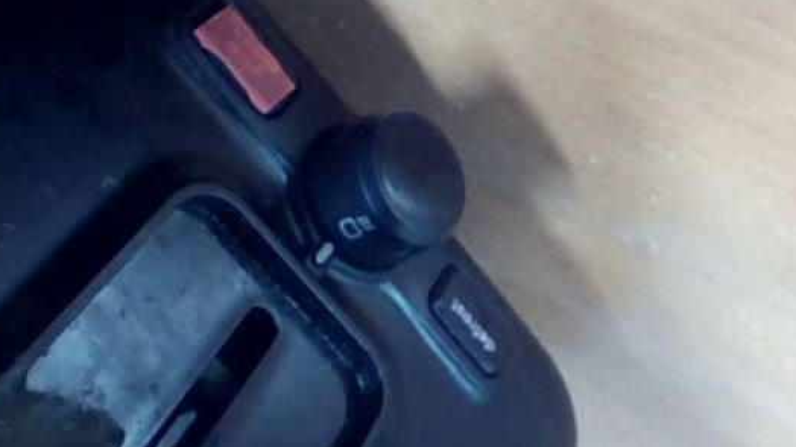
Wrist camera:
The black dial at (383,189): how wide?
=> approximately 3.8 cm
I'd like to know the distance between the black dial at (383,189) and the small red button at (245,57).
=> approximately 4.2 cm
